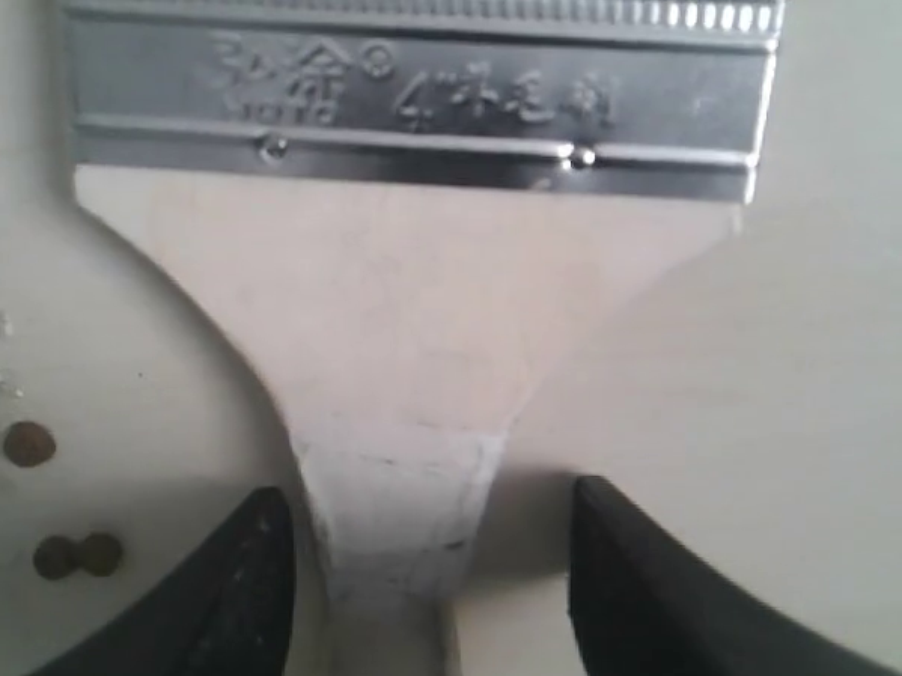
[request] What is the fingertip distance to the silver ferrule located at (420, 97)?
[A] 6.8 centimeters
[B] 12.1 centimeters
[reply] [A] 6.8 centimeters
